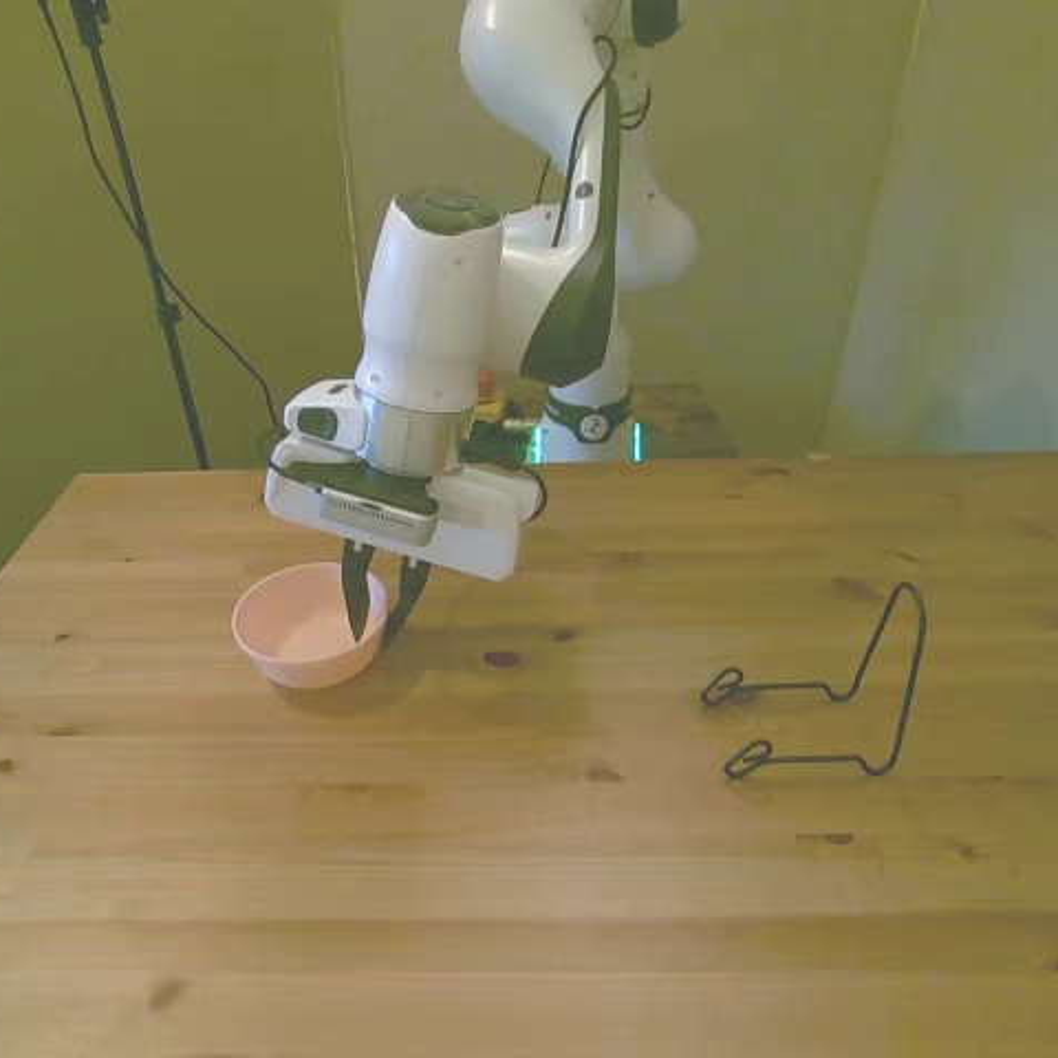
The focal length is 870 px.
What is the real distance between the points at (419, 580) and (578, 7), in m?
0.459
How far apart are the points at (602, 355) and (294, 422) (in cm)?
22.9
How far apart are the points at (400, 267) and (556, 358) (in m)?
0.143
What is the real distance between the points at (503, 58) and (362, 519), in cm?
37.1
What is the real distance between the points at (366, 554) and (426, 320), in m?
0.201
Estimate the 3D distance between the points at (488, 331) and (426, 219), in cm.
8.3
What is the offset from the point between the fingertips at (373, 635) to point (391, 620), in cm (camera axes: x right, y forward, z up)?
1.6, -2.5, 1.5
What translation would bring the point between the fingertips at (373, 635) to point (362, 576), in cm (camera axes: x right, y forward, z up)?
-0.5, -3.6, 5.1
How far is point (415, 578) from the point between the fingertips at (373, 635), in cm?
7.8
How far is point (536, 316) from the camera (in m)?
0.618
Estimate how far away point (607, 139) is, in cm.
66.1
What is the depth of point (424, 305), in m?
0.544
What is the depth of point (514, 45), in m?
0.663
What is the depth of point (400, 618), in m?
0.689
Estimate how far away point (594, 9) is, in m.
0.692
